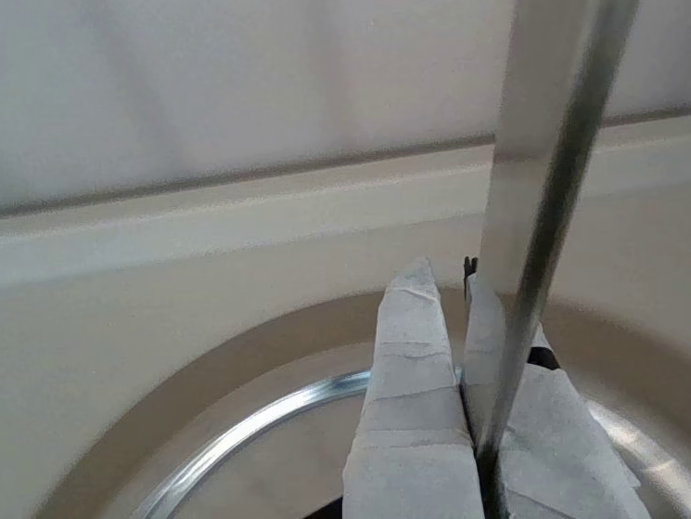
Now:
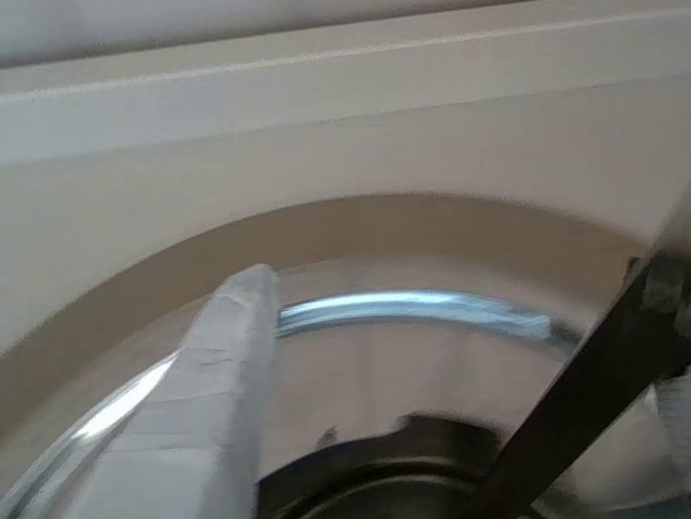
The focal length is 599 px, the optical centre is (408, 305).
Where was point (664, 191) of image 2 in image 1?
[622, 285]
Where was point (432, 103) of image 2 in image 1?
[438, 215]
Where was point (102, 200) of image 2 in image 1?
[179, 293]
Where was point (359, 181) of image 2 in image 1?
[381, 278]
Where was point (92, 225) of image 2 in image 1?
[172, 312]
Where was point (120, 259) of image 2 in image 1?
[194, 340]
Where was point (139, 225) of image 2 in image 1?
[209, 313]
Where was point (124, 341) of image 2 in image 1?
[201, 403]
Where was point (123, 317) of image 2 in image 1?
[200, 385]
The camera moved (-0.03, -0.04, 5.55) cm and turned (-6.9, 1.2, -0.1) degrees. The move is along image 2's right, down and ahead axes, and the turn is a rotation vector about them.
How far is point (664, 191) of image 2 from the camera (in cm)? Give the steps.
Match in image 1: (622, 285)
Lens distortion: small
With the camera's turn undone = (622, 285) rotated by (6.9, -1.2, 0.1) degrees = (610, 213)
Disparity in x = 610 - 664 = -54 px
Pixels from centre = 610 - 408 = 202 px
Depth = (focal length * move right - pixels from centre * move ahead) / disparity = (599 * (-0.03) - 202 * 5.55) / (-54) = (-17.97 - 1121.1) / (-54) = -1139.07 / (-54) = 21.1 cm
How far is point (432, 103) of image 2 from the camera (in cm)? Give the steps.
Match in image 1: (438, 215)
Lens distortion: small
With the camera's turn undone = (438, 215) rotated by (6.9, -1.2, 0.1) degrees = (426, 140)
Disparity in y = 140 - 103 = 37 px
Pixels from centre = 140 - 305 = -165 px
Depth = (focal length * move down - pixels from centre * move ahead) / disparity = (599 * (-0.04) - (-165) * 5.55) / 37 = (-23.96 - (-915.75)) / 37 = 891.79 / 37 = 24.1 cm
